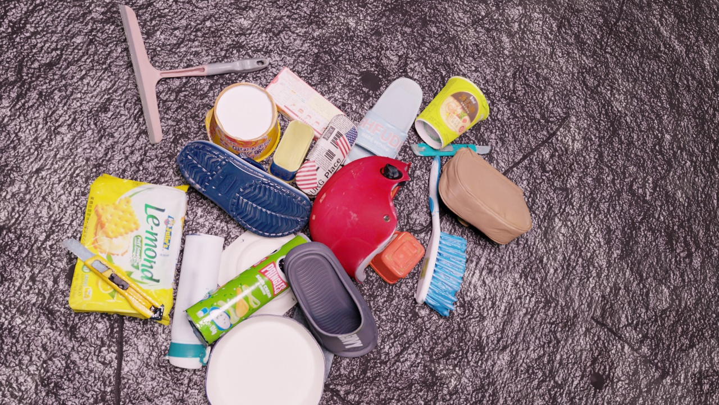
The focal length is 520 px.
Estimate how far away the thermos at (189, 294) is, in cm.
88.8
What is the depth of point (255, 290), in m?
0.831
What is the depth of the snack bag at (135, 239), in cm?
87.8
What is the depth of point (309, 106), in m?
1.007
